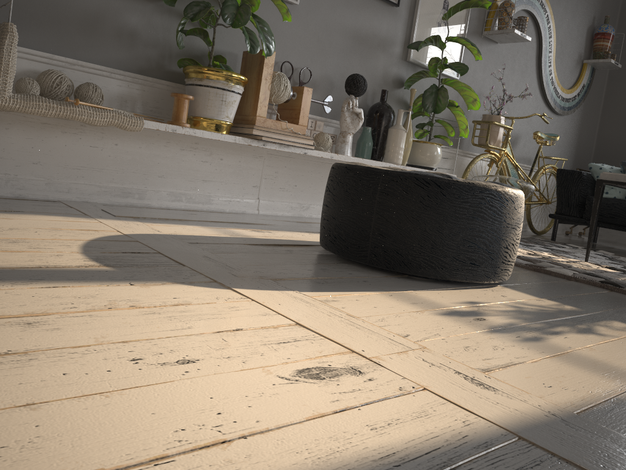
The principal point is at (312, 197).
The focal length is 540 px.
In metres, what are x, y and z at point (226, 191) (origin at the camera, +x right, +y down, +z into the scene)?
(-0.46, -0.04, 2.86)

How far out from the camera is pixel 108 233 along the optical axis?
1.72 metres

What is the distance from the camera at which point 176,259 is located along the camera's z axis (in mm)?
1491

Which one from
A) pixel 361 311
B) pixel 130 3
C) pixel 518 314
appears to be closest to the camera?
pixel 361 311

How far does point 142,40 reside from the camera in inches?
96.8

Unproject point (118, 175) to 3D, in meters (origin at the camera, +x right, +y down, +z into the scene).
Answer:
(-0.89, -0.10, 2.48)

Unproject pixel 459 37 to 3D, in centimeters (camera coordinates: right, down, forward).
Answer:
(94, -103, 348)

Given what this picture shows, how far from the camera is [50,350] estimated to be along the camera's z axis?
0.76m

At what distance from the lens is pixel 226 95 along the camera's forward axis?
2.42 m

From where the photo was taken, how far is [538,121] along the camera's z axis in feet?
16.1

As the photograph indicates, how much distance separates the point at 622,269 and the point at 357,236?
5.79 ft

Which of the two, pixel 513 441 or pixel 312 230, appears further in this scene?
pixel 312 230

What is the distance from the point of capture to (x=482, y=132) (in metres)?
4.05

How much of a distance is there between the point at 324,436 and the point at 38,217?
1.51 metres

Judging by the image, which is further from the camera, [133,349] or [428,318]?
[428,318]

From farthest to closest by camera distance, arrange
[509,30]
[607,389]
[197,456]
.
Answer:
1. [509,30]
2. [607,389]
3. [197,456]

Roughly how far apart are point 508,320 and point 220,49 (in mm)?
1969

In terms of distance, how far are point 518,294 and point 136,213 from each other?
1495 mm

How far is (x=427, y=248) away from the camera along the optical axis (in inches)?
66.8

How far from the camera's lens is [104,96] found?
2387 mm

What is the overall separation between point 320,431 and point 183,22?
84.7 inches

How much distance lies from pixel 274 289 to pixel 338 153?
1863mm

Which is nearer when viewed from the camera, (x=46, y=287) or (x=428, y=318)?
(x=46, y=287)
